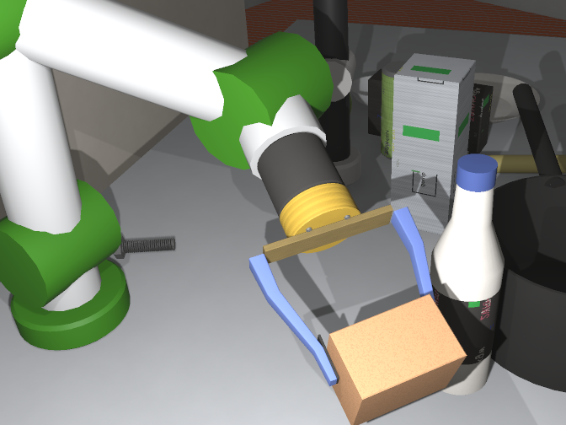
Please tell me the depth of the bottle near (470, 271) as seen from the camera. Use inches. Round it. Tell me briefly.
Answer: In camera coordinates, the bottle near (470, 271) has a depth of 22 in.
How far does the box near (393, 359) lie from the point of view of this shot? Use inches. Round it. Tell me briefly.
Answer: The box near (393, 359) sits 19 in from the camera.
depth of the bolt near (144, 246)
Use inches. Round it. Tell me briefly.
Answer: Along the camera's viewing axis, the bolt near (144, 246) is 33 in out.
